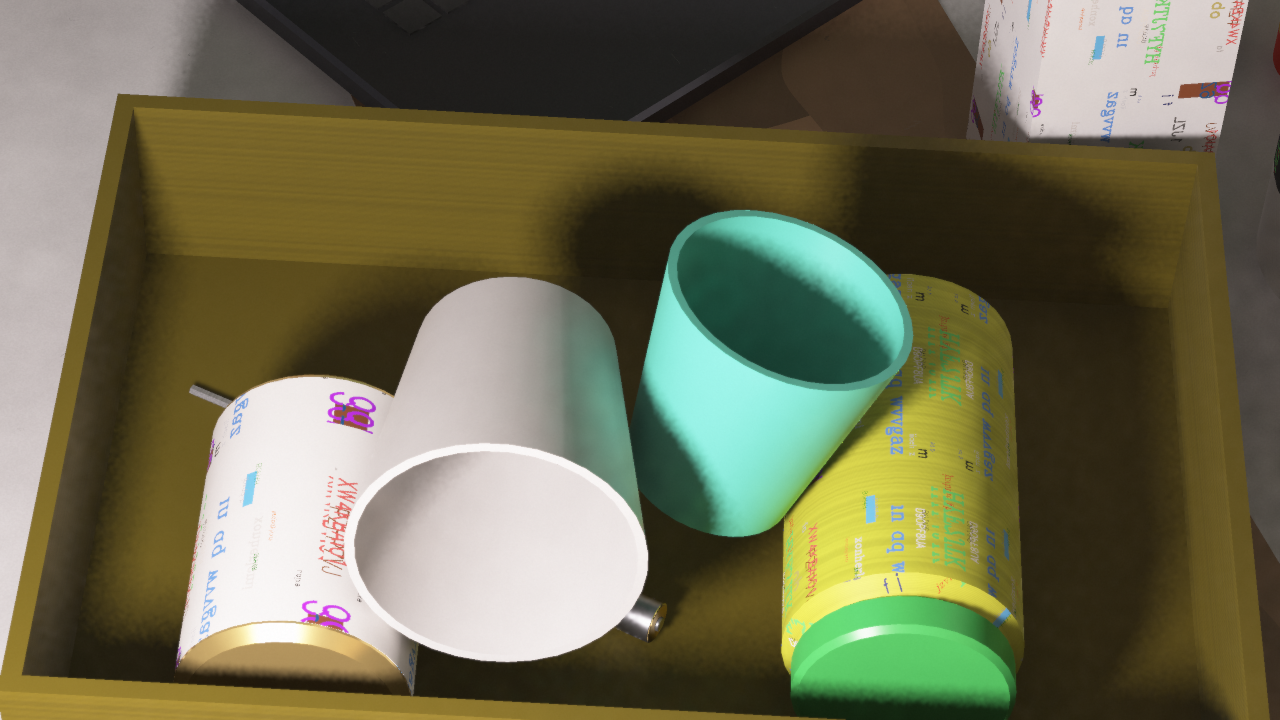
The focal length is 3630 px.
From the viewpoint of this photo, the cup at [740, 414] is 43.4 inches away.
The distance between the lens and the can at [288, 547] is 44.0 inches.
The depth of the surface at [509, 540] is 45.3 inches.
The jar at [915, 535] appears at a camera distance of 44.3 inches.
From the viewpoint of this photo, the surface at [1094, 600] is 47.6 inches away.
